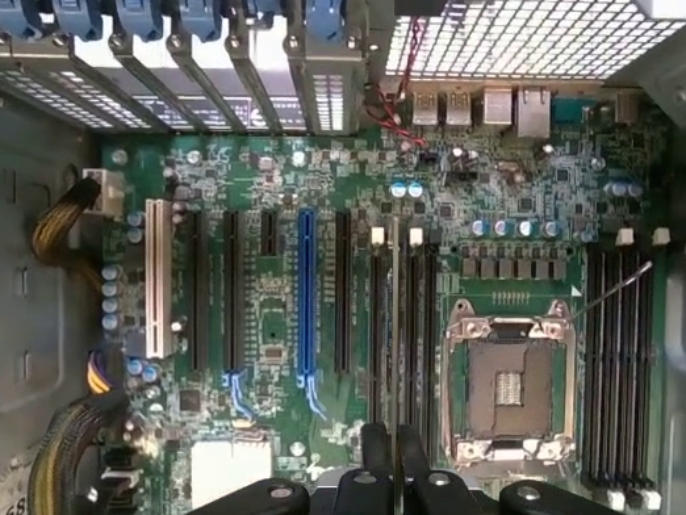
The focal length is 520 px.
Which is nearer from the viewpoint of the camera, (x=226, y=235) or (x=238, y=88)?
(x=238, y=88)

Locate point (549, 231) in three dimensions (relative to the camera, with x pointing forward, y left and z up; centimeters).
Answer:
(28.6, -11.5, 1.4)

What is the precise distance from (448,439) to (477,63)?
0.199m

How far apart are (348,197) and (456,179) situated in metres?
0.061

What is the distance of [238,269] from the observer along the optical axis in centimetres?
29.0

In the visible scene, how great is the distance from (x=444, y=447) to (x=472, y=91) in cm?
19.7

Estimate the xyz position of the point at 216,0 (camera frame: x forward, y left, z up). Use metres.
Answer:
(0.174, 0.042, 0.084)

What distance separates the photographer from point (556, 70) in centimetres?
24.4

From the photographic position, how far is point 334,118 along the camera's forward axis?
0.260 meters

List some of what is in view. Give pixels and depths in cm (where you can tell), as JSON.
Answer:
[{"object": "motherboard", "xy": [274, 355], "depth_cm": 29.3}, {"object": "ram", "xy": [393, 315]}]

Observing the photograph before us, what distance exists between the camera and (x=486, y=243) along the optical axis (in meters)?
0.294

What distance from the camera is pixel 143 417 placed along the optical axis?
0.292m

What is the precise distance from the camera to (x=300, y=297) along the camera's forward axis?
28.6 centimetres

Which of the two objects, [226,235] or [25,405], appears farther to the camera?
[226,235]

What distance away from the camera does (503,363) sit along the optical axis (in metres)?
0.292

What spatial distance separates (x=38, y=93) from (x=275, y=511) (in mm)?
210

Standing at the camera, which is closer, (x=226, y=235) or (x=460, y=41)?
(x=460, y=41)

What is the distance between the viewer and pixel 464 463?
11.35 inches
